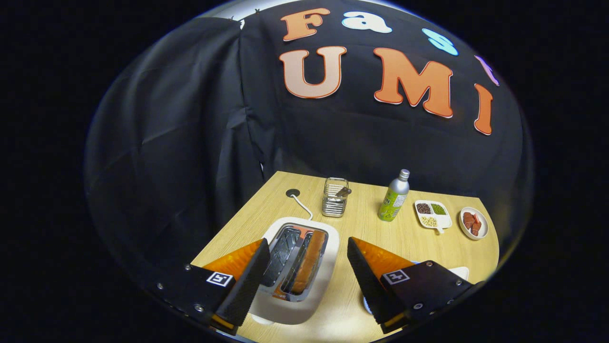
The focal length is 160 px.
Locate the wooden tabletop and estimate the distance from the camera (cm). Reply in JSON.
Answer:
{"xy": [361, 233], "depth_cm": 41.0}

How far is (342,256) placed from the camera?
34.1cm

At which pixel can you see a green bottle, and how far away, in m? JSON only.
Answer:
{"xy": [394, 197], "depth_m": 0.397}

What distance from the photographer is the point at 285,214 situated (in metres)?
0.48

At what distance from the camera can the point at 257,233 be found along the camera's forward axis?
406 mm

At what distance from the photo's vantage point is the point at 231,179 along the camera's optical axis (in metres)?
0.75

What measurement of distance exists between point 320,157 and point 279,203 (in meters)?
0.38

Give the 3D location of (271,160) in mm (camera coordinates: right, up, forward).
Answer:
(-226, 126, 947)

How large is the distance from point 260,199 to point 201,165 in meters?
0.34

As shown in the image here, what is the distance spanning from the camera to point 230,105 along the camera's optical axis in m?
0.62

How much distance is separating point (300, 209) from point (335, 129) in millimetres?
438

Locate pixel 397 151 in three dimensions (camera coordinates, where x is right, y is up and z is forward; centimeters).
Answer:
(39.8, 13.5, 61.2)

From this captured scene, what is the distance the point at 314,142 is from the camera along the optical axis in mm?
766

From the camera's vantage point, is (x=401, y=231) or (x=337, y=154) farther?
(x=337, y=154)

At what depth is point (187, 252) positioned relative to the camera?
0.52m

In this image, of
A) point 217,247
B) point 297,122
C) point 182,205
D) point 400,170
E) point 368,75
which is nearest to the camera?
point 217,247

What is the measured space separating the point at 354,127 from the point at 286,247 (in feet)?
2.01

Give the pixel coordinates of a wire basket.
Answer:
(334, 197)

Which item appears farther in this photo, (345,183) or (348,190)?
(345,183)

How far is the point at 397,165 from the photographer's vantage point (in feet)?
2.10
